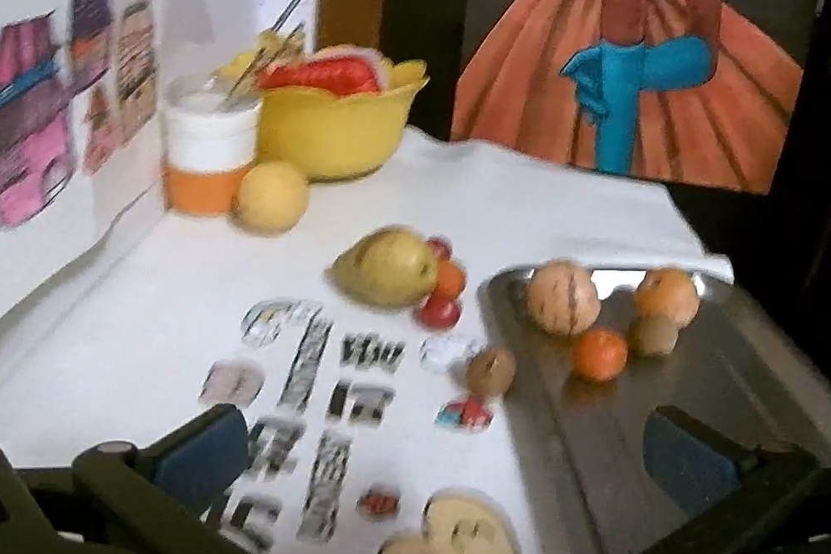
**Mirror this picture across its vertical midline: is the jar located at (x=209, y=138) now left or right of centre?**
right

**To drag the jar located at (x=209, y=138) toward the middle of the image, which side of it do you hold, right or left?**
right

